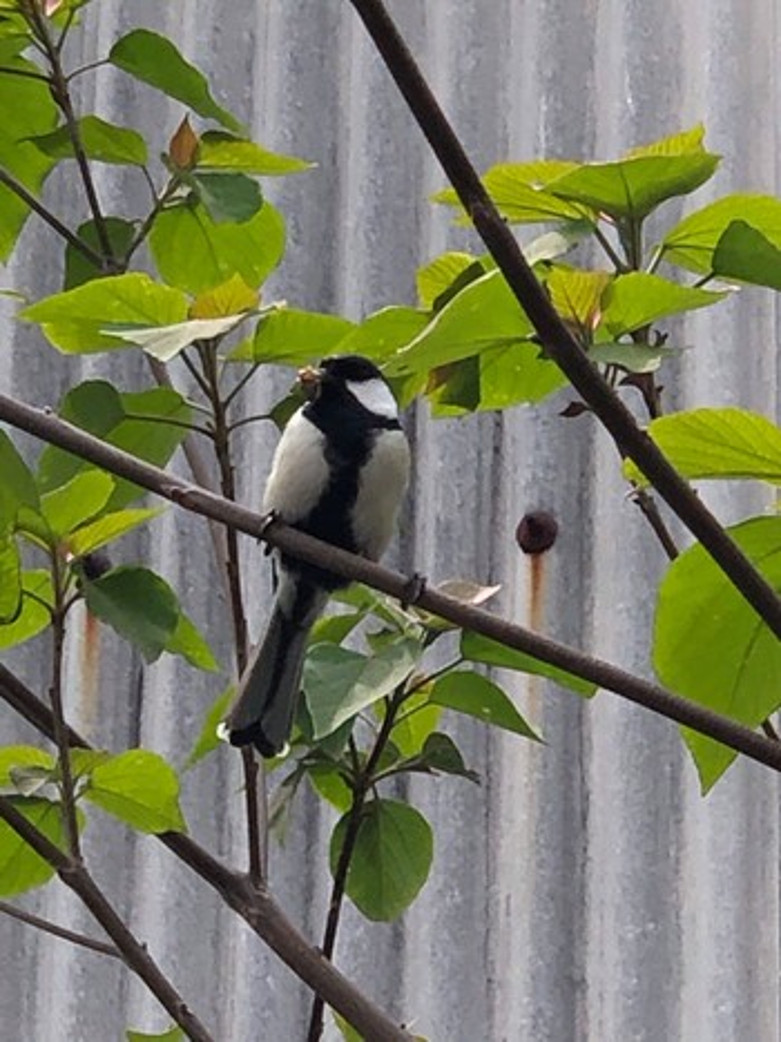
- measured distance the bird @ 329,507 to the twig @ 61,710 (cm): 27.4
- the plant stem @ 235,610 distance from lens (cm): 94.7
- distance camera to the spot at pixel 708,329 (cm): 124.8
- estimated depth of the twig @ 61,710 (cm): 90.6
